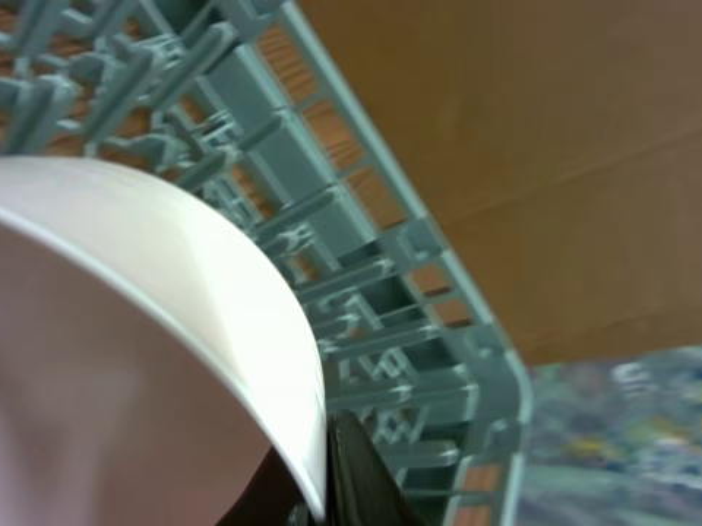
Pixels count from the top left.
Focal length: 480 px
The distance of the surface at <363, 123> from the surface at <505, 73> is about 20.2 centimetres.
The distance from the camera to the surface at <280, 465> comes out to 6.8 centimetres.
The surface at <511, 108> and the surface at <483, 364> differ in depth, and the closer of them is the surface at <483, 364>.
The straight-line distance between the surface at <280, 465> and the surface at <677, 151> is 46.3 centimetres.
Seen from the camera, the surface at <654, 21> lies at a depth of 37.4 centimetres.
